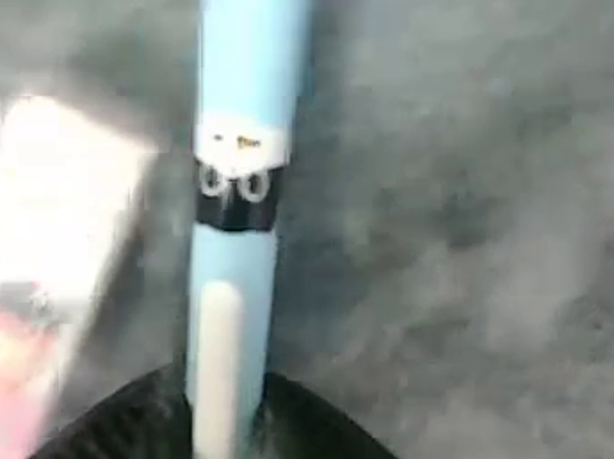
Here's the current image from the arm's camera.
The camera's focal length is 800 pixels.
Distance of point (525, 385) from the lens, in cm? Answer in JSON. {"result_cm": 12.2}
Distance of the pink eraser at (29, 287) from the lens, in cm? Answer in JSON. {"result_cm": 10.2}
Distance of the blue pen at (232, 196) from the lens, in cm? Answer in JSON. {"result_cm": 9.5}
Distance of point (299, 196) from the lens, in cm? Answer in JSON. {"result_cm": 11.1}
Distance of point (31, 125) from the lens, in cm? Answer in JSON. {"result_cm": 9.5}
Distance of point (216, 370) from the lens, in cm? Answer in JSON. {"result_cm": 10.8}
